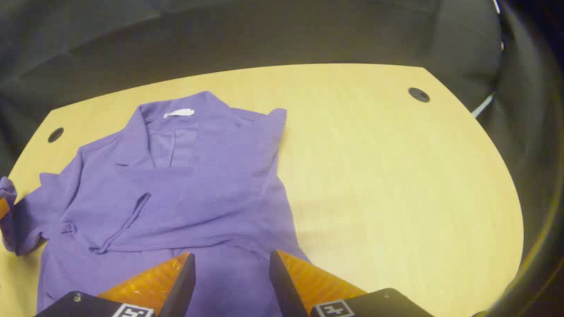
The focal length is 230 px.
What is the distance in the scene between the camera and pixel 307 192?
11.03 inches

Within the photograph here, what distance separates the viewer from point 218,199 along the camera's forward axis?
0.23 metres

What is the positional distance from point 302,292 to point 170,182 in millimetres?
229

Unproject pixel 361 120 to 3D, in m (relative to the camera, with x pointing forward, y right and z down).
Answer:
(0.373, 0.140, -0.072)

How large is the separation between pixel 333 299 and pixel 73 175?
0.41m

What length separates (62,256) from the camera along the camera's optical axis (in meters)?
0.17

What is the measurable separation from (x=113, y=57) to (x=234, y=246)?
0.52 metres

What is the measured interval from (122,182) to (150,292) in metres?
0.23

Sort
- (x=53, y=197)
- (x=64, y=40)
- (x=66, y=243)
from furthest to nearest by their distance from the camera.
(x=64, y=40)
(x=53, y=197)
(x=66, y=243)

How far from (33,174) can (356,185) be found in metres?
0.60

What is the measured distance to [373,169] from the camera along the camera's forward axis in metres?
0.31

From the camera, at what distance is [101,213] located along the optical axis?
215 mm

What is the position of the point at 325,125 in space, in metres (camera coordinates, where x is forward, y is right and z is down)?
(0.360, 0.072, -0.059)

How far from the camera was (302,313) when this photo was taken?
0.257ft

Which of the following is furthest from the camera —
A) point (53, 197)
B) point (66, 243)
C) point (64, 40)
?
point (64, 40)

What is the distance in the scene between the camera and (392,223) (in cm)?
25.2

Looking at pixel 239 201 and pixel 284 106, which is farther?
pixel 284 106

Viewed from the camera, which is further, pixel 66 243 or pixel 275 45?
pixel 275 45

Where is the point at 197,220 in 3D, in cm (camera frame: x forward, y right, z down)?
(21.4, -8.5, 7.5)

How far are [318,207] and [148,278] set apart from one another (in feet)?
0.69

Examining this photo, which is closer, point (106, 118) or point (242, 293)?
point (242, 293)

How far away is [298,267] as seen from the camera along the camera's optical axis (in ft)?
0.40

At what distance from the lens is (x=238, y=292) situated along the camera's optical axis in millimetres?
188
